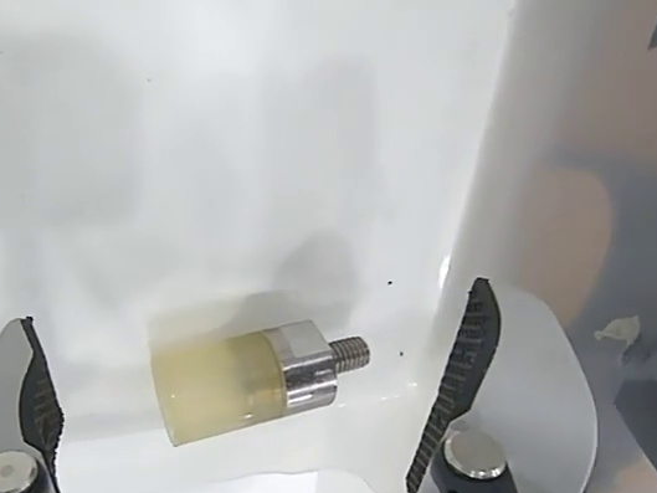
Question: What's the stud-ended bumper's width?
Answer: 25 mm

